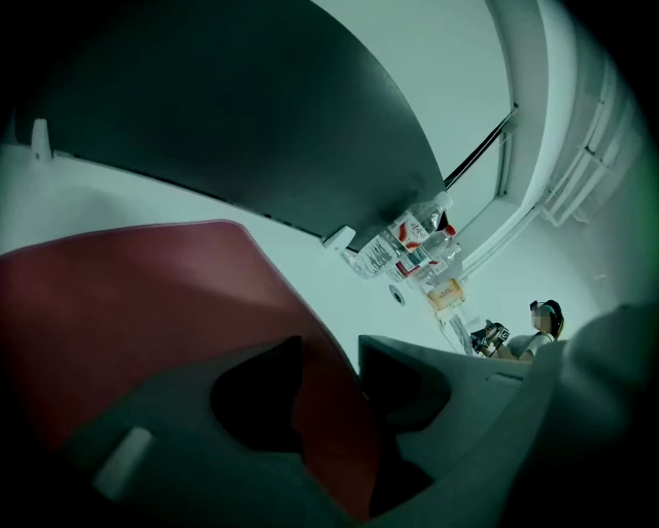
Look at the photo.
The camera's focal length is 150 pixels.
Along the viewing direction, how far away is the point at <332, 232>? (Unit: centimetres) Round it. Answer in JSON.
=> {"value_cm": 28}
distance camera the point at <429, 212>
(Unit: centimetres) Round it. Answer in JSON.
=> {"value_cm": 24}
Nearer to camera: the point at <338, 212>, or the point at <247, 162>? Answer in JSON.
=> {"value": "point at <247, 162>"}
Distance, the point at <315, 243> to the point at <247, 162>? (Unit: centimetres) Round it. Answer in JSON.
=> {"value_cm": 17}
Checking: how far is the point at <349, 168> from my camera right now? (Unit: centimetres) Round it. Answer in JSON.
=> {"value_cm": 19}
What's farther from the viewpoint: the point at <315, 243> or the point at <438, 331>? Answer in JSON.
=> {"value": "point at <438, 331>"}
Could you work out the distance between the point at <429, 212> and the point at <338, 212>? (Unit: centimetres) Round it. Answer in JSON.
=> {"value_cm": 16}
